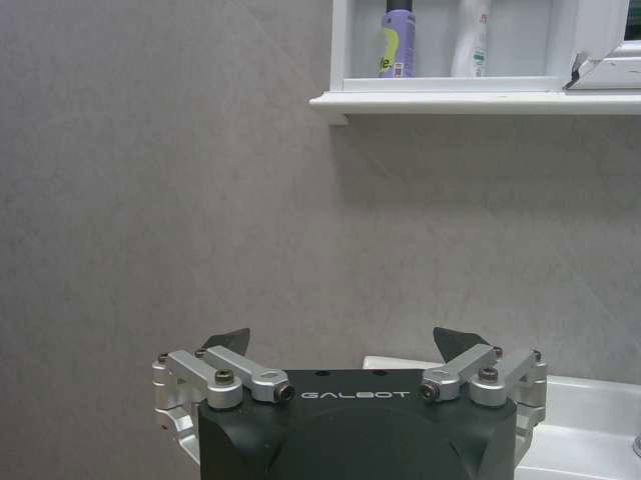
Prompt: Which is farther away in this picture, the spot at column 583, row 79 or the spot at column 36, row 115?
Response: the spot at column 36, row 115

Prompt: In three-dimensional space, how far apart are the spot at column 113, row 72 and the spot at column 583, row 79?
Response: around 690 millimeters

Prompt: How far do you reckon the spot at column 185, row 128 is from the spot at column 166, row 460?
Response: around 621 millimeters

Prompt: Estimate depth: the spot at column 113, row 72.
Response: around 658 millimeters

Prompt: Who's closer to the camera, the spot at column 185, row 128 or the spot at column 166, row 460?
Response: the spot at column 185, row 128

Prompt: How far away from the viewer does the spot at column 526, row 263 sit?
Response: around 569 millimeters

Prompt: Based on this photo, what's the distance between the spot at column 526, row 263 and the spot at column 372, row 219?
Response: around 233 millimeters

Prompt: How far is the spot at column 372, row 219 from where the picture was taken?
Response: around 605 millimeters

